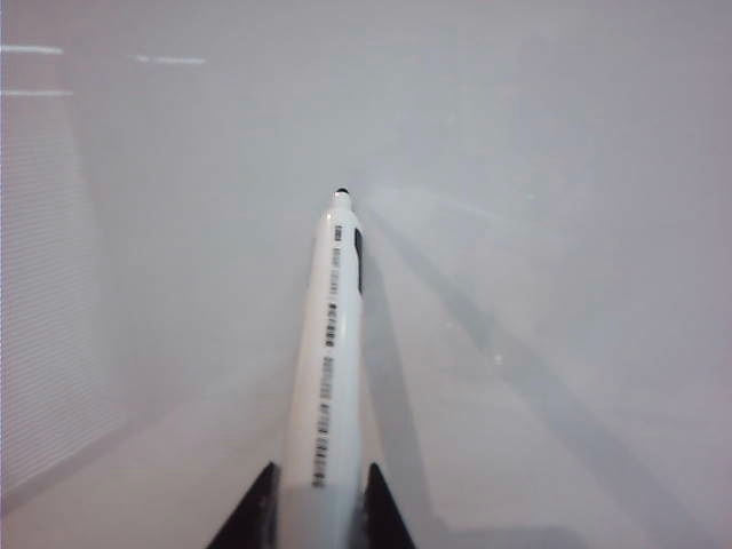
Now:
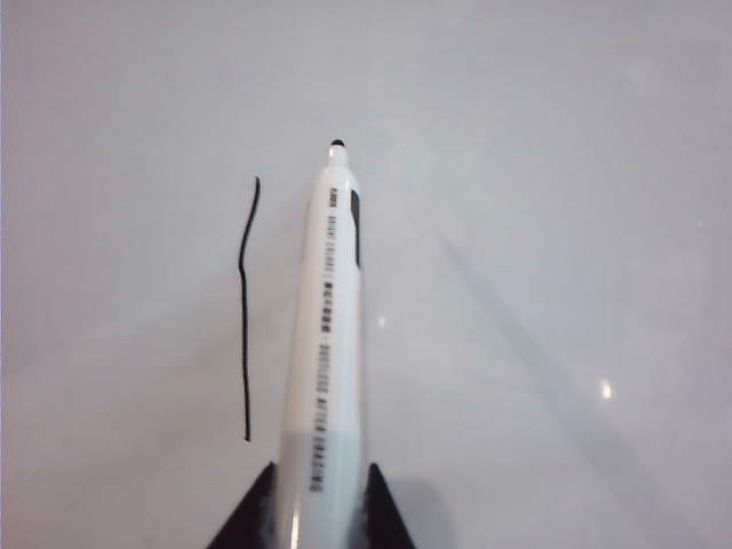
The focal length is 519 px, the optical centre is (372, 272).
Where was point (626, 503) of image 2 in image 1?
out of view
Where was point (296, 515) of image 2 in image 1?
moved
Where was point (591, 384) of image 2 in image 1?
out of view
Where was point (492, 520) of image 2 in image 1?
out of view
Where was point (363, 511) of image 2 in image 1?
on the gripper
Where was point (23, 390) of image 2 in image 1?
[139, 420]
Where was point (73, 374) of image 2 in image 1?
[185, 400]
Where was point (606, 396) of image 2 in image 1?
out of view
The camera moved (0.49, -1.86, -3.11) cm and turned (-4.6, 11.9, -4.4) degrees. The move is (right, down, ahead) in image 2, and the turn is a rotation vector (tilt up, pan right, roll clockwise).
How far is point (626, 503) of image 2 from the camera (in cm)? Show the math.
Same point in image 1: out of view, so can't triangulate
Depth: about 18.8 cm
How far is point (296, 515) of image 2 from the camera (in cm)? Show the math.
Same point in image 1: it moved, so can't triangulate
Depth: about 8.1 cm
